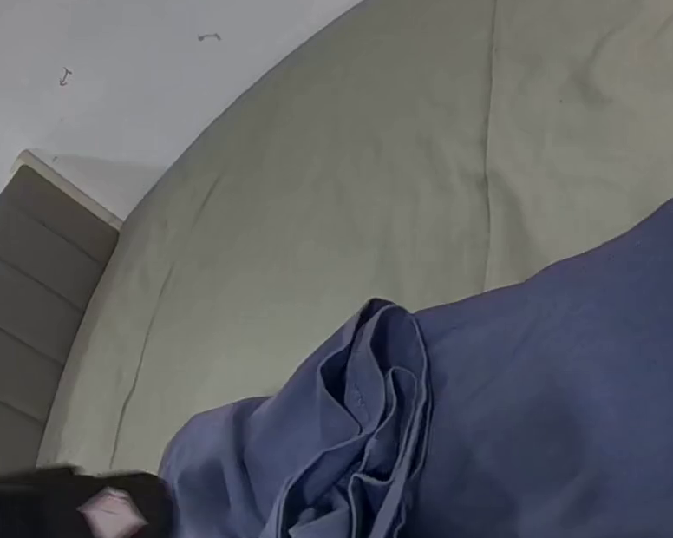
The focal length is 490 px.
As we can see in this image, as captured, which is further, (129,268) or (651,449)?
(129,268)

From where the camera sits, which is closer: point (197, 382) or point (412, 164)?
point (412, 164)

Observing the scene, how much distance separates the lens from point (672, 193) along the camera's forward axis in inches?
8.30

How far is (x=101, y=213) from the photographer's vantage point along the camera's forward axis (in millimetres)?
1387

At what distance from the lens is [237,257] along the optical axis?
0.536m

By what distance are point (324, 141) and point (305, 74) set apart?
0.357 m

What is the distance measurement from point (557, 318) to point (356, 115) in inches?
15.74

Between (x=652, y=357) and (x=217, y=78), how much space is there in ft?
3.983

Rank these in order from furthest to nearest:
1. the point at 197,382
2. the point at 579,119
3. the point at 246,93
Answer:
the point at 246,93 → the point at 197,382 → the point at 579,119

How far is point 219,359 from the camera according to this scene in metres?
0.435

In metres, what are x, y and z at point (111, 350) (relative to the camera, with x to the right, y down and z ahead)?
(-0.360, 0.108, 0.739)

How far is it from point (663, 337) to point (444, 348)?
106 millimetres

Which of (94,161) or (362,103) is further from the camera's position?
(94,161)

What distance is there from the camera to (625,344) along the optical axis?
0.562 feet

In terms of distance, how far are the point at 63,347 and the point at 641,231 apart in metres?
1.202

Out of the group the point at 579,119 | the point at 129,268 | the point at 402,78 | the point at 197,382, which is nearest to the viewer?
the point at 579,119

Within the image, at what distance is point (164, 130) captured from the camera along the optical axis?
1271 mm

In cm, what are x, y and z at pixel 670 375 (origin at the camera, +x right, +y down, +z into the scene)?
(12.4, 3.7, 15.1)

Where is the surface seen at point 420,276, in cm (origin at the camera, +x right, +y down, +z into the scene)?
(5.2, 0.4, 30.6)

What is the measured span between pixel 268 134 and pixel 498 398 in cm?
63.2

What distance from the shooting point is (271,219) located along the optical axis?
0.530 metres

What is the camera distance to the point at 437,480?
0.648ft

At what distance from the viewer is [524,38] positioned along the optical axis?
16.36 inches
